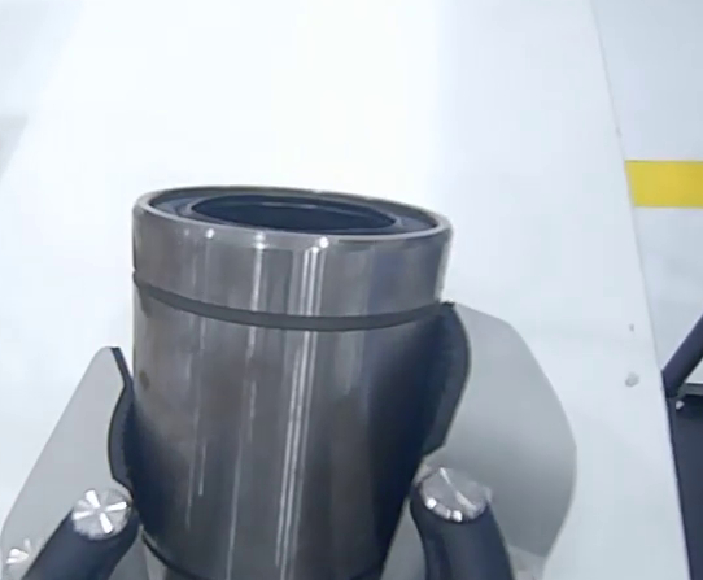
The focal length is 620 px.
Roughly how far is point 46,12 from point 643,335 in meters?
0.28

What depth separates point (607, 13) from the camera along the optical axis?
132.9 cm

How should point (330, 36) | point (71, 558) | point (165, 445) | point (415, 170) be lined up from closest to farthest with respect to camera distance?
point (71, 558) < point (165, 445) < point (415, 170) < point (330, 36)

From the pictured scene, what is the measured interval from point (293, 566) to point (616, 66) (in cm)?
131.4

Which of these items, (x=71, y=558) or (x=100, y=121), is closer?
(x=71, y=558)

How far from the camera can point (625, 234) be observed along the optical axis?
19.6 cm

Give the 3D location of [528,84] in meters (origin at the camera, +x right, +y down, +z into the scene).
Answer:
(0.059, -0.070, 0.234)

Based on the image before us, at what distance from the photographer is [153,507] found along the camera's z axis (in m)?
0.10

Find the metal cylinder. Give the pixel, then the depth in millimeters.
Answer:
[291, 279], 84 millimeters

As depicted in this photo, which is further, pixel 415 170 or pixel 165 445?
pixel 415 170

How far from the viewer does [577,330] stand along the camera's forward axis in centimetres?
17.9

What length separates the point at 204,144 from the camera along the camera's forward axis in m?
0.23

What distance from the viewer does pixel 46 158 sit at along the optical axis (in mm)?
226

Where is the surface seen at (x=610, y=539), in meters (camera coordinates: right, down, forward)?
(0.060, 0.058, 0.148)

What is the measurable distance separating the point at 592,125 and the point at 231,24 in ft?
0.48

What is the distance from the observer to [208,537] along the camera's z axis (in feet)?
0.31

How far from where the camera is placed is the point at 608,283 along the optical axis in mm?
187

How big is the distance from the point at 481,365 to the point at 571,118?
0.15 metres
